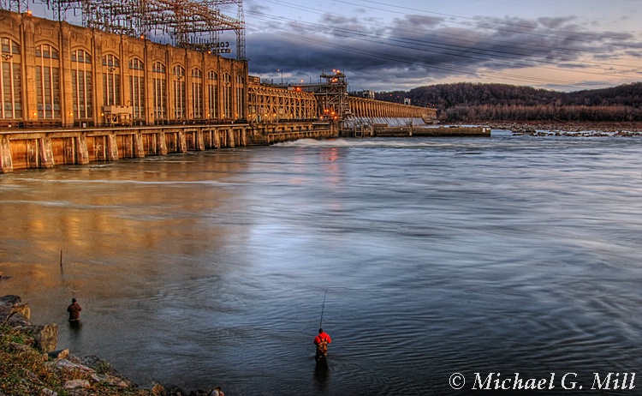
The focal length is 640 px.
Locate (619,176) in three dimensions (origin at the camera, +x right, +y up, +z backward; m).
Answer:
(28.71, 2.10, -61.56)

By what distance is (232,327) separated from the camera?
614 inches

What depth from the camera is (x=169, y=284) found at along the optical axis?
19547 mm

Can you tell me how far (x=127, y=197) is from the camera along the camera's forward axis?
4122 cm

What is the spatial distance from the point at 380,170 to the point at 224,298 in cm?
5115

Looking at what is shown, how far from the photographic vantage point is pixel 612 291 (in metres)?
19.2

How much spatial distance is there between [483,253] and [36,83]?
5444 cm

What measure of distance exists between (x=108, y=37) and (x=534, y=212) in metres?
56.7

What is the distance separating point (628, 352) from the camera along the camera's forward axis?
14078 millimetres

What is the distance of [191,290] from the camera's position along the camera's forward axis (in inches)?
744

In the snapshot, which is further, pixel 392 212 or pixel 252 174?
pixel 252 174

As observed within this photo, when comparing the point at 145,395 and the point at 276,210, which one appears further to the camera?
the point at 276,210

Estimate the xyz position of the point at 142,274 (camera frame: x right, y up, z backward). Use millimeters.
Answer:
(-5789, -2485, -20750)

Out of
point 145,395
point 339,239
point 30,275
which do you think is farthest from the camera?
point 339,239

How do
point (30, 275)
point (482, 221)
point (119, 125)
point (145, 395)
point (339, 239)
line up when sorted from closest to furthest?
point (145, 395)
point (30, 275)
point (339, 239)
point (482, 221)
point (119, 125)

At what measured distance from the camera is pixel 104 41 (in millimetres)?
74188

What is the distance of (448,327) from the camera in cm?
1573

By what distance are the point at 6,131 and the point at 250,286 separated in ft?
140

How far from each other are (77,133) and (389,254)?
1954 inches

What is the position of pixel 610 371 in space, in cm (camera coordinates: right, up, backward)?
(593, -355, -1309)

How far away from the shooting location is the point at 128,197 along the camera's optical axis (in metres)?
41.2

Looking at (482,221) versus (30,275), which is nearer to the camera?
(30,275)

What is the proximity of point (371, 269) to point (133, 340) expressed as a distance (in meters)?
9.34
